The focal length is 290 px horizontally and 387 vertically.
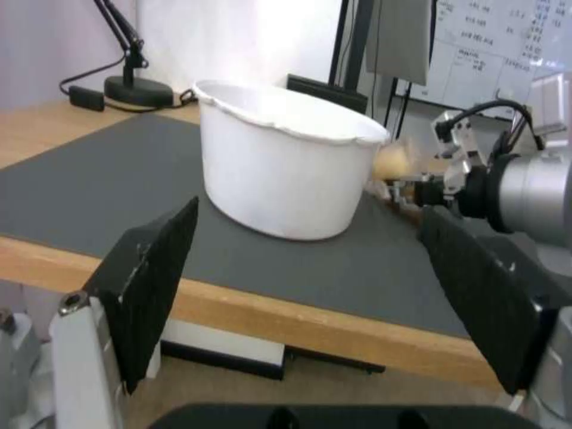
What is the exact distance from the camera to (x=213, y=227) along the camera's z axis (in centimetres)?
30.9

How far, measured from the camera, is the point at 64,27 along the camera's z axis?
2.443 ft

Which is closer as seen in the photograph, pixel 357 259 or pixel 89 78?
pixel 357 259

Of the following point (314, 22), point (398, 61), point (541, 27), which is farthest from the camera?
point (541, 27)

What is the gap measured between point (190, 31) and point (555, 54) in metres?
3.26

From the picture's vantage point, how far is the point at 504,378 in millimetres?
84

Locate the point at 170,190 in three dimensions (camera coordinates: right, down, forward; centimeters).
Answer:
(-14.0, -2.3, 35.1)

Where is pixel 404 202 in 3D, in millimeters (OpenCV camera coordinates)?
(175, -16, 429)

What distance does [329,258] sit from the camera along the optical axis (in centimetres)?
31.5

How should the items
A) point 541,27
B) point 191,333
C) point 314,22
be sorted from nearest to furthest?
point 314,22, point 191,333, point 541,27

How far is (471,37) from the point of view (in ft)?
8.28

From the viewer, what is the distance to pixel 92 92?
527mm

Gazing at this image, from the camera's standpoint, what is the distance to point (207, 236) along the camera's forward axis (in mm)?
296

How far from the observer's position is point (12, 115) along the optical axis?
0.43m

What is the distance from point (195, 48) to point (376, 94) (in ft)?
7.85

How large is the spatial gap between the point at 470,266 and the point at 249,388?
120.6cm

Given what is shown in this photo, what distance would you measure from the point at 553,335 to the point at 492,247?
0.98 inches

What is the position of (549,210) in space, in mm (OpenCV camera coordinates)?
(247, -4, 269)

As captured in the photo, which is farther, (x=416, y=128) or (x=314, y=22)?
(x=416, y=128)

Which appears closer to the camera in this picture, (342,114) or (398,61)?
(342,114)

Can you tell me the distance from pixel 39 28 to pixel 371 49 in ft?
5.71

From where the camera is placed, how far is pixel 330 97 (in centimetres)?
69.3

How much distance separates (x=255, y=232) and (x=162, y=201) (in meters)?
0.11
